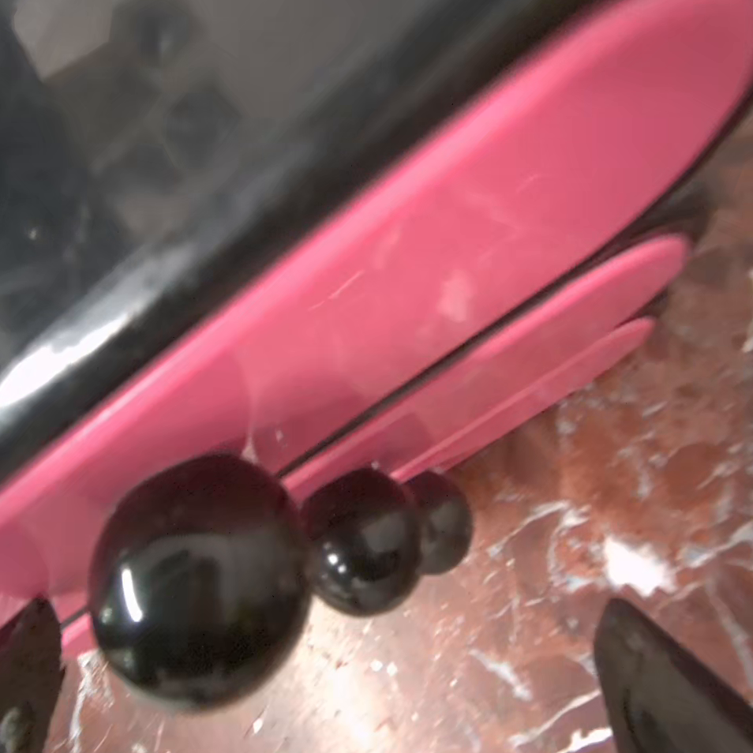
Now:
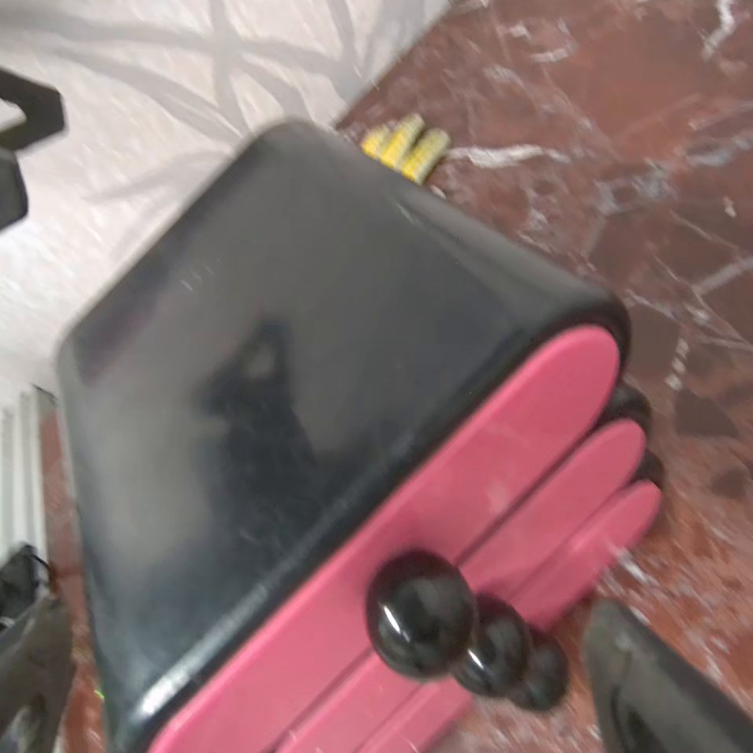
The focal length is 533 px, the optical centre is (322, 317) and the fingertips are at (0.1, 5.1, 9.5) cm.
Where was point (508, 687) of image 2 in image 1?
[392, 599]
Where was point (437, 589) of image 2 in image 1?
[241, 549]
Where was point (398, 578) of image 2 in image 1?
[158, 528]
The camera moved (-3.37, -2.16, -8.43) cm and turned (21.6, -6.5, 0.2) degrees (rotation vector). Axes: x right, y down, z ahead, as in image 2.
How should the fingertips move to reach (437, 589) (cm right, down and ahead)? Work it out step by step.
Match in image 1: (241, 549)
Lens distortion: small
Without the rotation = (241, 549) rotated by (-21.6, 6.5, -0.2) degrees = (290, 847)
Parallax in y = 847 − 589 = 258 px
Pixels from centre = 847 − 317 = 530 px
Depth = (focal length × move down − pixels from centre × move ahead) / parallax = (533 × (-2.16) − 530 × (-8.43)) / 258 = (-1151.28 − (-4467.9)) / 258 = 3316.62 / 258 = 12.9 cm
Right of the camera ≈ 2.8 cm
Down from the camera ≈ 6.1 cm
Offset = (right, down, depth) − fingertips = (2.8, 6.1, 12.9) − (0.1, 5.1, 9.5) = (2.7, 1.0, 3.4) cm
Is that point where the fingertips would close? no
